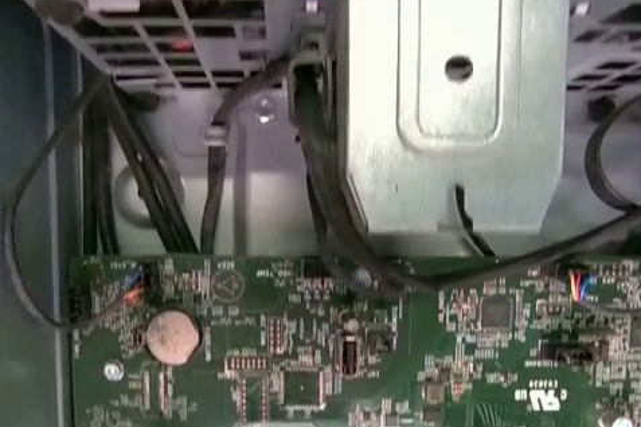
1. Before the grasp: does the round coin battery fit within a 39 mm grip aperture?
yes
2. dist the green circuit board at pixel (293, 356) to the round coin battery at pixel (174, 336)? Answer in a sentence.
Taking depth into account, the green circuit board and the round coin battery are 46 mm apart.
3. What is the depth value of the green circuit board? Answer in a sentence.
The green circuit board has a depth from the camera of 205 mm.
